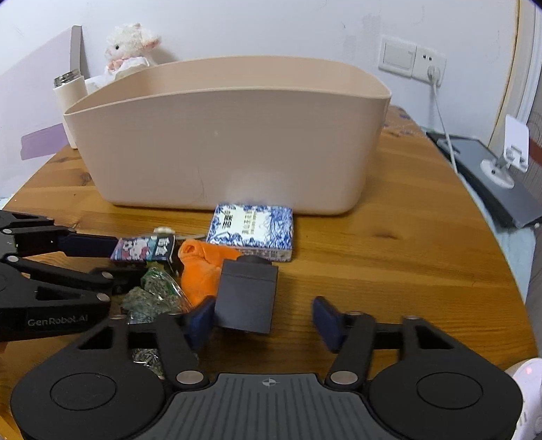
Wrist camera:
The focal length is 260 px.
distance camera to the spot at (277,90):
0.152 m
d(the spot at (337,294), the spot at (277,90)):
0.147 m
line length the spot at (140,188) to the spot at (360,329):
0.220 m
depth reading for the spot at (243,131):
0.175 m
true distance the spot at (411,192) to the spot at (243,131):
0.217 m
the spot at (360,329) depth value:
0.080 m
